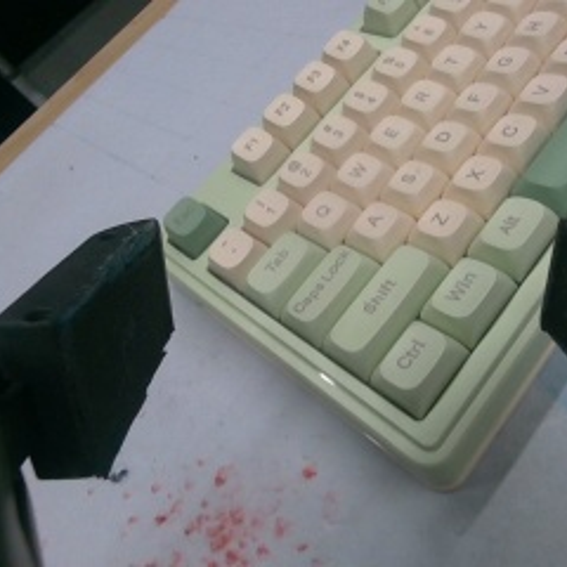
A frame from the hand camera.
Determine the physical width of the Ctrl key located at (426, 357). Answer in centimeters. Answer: 1.7 cm
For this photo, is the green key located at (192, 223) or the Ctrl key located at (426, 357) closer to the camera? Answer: The Ctrl key
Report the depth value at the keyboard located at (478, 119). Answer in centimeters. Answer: 16.9 cm
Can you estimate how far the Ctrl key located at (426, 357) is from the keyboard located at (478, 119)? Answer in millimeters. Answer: 86 mm
